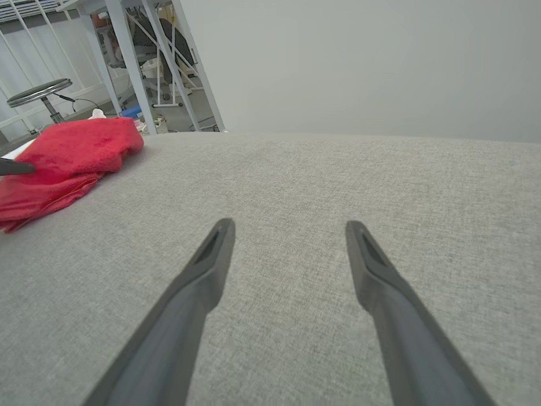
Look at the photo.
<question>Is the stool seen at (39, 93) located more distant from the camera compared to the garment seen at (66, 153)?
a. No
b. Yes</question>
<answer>b.</answer>
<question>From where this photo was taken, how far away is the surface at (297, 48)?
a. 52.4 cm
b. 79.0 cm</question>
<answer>a.</answer>
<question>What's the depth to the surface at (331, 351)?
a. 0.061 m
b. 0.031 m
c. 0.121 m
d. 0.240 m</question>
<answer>c.</answer>
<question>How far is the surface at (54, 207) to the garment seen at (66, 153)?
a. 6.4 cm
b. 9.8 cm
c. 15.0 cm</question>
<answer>a.</answer>
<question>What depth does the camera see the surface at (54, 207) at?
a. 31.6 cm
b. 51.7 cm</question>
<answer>a.</answer>
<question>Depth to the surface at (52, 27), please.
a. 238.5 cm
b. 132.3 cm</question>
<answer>a.</answer>
